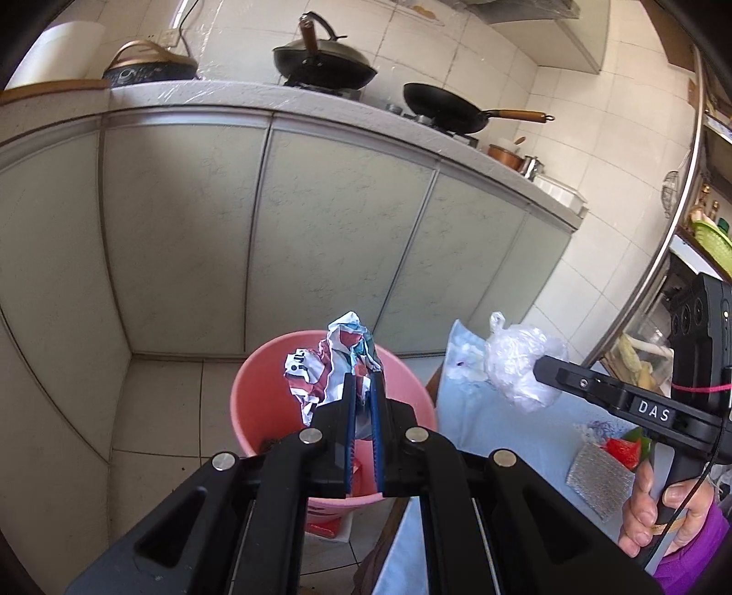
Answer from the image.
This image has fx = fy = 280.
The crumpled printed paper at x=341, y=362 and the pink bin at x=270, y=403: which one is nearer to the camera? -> the crumpled printed paper
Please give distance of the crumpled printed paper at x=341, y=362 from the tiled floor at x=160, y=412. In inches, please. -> 29.6 in
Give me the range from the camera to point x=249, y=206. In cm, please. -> 52.8 cm
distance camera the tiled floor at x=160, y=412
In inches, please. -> 23.1 in
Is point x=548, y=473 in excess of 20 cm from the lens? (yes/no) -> yes
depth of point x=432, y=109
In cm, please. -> 68.9 cm
